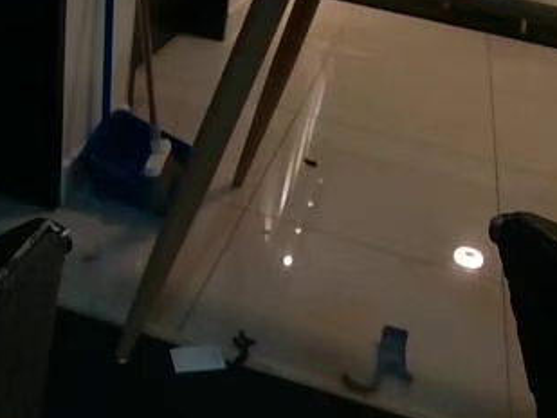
A straight line from the small white scrap at (197, 359) to the spot at (145, 370) would be 3 in long.
The spot at (500, 227) and the spot at (2, 278) are 3 in apart.
The spot at (251, 321) and the spot at (238, 363) sit about 5 in from each other.
Measured from the camera, the spot at (238, 363) sits behind the spot at (2, 278) by 43 in.
